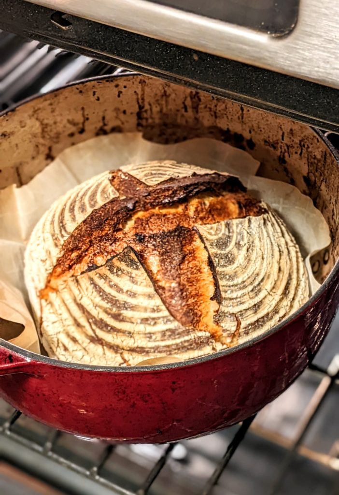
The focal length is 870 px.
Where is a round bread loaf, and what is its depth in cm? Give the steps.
Location: (159, 268)
Opposite edges: (26, 280), (299, 254)
Apparent size = √((299 − 26)² + (280 − 254)²) = 274 px
Real size ≈ 21.5 cm
Depth = focal length × real size ÷ apparent size = 870 × 21.5 ÷ 274 = 68.3 cm
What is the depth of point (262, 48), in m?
0.461
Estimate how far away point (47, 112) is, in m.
0.753
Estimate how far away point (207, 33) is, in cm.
46.7
